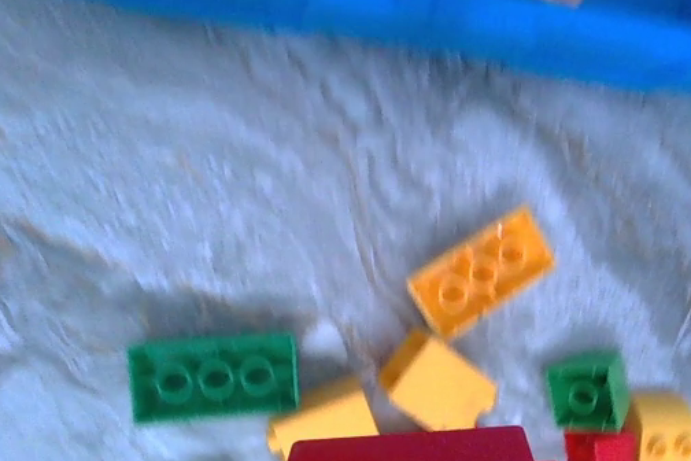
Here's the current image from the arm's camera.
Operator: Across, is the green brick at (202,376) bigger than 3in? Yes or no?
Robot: no
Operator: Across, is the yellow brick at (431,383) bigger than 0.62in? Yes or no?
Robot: yes
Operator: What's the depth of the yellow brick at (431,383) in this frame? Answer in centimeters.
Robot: 22.7cm
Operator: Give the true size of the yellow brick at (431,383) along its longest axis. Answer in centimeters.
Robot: 4.7cm
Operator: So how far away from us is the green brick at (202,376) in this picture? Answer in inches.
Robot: 8.4in
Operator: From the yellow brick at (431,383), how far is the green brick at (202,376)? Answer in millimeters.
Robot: 93mm
